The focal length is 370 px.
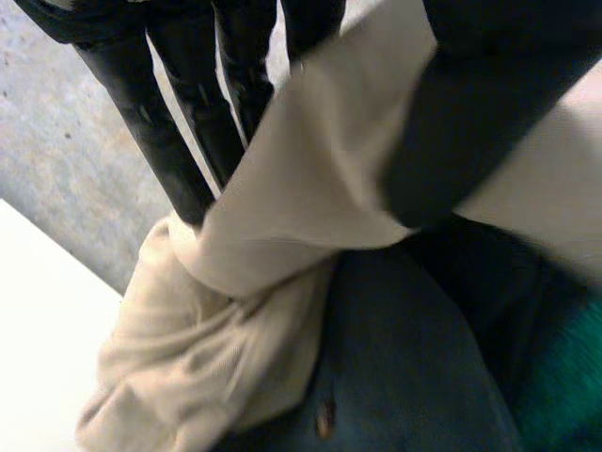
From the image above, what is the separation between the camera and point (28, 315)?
0.432 m

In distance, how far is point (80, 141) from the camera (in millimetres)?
504

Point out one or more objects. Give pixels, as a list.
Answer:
- small button (327, 414)

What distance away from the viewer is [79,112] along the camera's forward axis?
0.500 meters

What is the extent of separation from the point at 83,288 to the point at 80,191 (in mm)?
136

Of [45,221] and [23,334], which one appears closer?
[23,334]

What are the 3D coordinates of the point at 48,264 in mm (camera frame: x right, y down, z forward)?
(-330, 45, 476)

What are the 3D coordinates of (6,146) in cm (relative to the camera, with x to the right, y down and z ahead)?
(-40.2, -11.3, 49.8)

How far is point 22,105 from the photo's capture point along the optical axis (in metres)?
0.494

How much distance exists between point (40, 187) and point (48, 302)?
0.166 metres

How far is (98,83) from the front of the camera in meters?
0.499

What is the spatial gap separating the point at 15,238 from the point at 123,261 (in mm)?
134

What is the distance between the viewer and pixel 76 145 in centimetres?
50.5

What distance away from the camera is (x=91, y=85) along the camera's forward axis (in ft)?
1.634

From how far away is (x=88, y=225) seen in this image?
517 mm

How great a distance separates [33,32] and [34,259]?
30.1 centimetres

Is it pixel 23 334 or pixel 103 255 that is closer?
pixel 23 334
